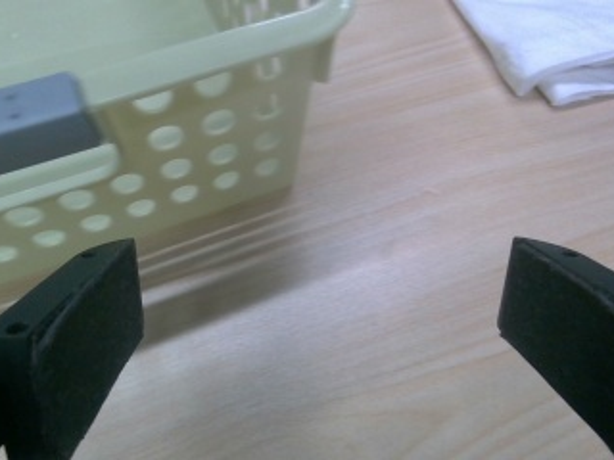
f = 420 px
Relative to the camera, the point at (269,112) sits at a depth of 12 centimetres.
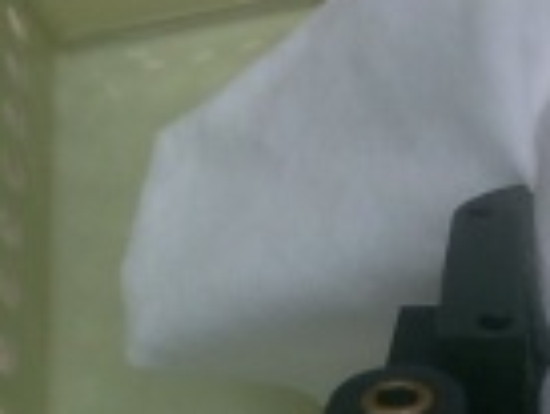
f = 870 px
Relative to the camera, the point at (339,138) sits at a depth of 13 centimetres.
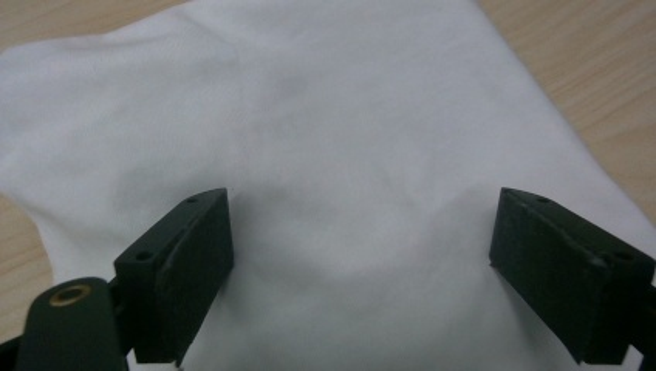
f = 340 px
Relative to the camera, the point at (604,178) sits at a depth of 10 centimetres.
